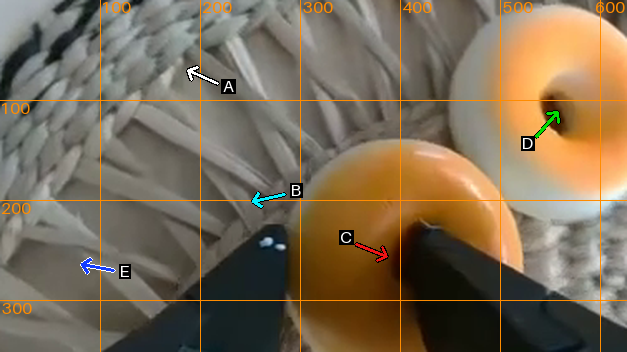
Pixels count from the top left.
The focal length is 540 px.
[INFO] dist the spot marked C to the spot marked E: 0.06 m
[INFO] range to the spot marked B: 0.12 m
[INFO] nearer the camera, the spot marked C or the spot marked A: the spot marked C
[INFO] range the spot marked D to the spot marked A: 0.08 m
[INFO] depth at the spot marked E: 0.11 m
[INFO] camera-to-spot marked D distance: 0.12 m
